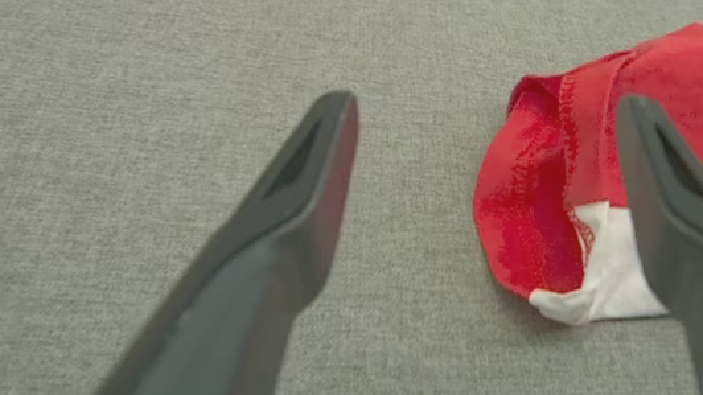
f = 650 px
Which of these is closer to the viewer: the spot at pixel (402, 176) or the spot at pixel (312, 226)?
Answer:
The spot at pixel (312, 226)
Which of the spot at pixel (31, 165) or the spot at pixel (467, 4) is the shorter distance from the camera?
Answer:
The spot at pixel (31, 165)
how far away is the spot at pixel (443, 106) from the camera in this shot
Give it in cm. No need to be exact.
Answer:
24 cm
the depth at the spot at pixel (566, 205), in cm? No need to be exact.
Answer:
19 cm
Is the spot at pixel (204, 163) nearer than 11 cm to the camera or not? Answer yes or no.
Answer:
No
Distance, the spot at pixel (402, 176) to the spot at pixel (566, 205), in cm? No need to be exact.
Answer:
6 cm
